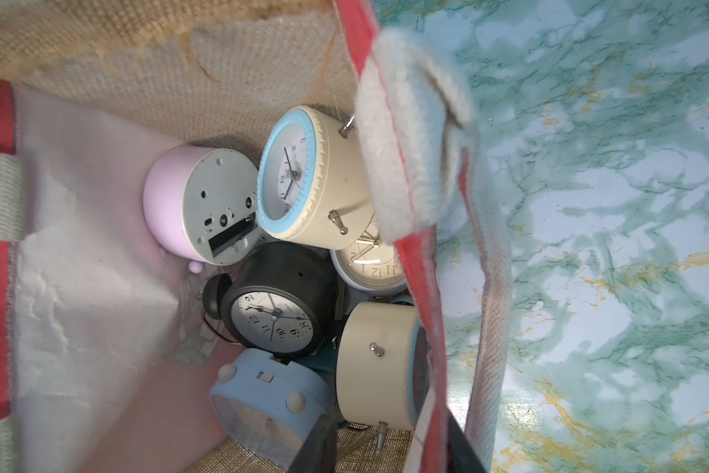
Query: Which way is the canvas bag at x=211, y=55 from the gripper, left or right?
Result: left
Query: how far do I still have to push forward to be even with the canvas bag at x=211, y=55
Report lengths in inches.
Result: 3.0 inches
